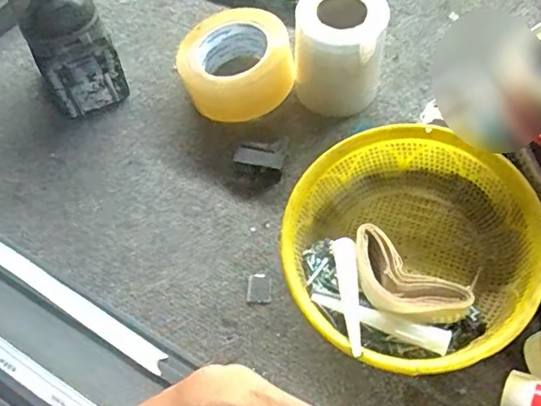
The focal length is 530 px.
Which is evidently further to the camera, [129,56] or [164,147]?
[129,56]

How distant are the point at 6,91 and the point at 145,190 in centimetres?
22.0

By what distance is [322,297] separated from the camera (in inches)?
16.81

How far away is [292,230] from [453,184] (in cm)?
15.1

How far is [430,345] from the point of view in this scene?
39.4 cm

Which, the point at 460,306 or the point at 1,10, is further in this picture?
the point at 1,10

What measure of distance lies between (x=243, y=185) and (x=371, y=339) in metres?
0.192

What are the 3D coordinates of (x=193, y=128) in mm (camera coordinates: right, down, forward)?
(-82, -79, 566)

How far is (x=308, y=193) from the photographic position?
0.460m

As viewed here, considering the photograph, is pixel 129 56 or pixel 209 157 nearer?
pixel 209 157

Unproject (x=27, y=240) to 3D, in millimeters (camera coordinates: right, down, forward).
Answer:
(-232, 36, 502)

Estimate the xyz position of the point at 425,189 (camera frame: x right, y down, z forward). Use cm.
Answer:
(13.8, -1.2, 47.9)

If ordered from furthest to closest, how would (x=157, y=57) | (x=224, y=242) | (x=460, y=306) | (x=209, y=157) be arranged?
(x=157, y=57)
(x=209, y=157)
(x=224, y=242)
(x=460, y=306)

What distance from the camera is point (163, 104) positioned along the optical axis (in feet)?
1.929

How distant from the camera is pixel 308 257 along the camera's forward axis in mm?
456

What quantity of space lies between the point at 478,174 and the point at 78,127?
40.3 cm

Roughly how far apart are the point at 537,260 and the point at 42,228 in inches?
16.88

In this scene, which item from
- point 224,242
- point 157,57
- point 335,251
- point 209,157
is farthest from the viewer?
point 157,57

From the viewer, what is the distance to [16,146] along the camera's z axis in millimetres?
561

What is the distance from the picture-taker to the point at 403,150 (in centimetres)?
47.3

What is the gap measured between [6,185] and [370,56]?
38.7 centimetres

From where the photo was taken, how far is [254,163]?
1.720 feet

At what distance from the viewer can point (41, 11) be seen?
19.21 inches
